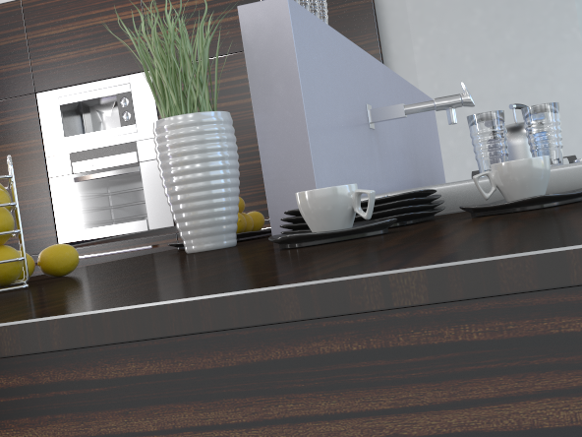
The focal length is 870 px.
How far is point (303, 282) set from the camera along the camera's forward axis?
50 centimetres

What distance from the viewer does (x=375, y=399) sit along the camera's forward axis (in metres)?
0.49

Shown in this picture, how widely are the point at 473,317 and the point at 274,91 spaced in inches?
47.3

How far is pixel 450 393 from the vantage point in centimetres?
48

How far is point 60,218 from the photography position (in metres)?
5.54

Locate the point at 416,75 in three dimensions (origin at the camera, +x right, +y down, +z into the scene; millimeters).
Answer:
(716, -818, 4933)

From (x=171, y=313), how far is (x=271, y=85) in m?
1.16

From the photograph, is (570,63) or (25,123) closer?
(570,63)

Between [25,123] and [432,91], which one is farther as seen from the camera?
[25,123]

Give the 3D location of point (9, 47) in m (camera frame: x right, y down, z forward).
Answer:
(-1.77, -1.08, 5.59)

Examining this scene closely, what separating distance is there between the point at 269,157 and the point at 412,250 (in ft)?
3.35

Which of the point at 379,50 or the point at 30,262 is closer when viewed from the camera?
the point at 30,262

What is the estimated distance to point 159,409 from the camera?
0.53 metres

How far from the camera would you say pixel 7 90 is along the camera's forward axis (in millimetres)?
5605

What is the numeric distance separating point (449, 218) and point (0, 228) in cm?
63

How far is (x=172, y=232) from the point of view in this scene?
535cm

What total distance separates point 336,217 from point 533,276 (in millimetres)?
602

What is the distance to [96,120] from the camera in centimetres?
574

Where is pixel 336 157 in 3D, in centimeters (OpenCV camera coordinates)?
(10, -13, 181)

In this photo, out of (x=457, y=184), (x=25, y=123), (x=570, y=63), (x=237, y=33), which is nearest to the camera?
(x=457, y=184)

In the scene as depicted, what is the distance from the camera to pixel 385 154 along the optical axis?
2387 millimetres

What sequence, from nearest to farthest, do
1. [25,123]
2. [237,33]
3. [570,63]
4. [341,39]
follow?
[341,39], [570,63], [237,33], [25,123]

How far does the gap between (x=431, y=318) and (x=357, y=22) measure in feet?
15.2
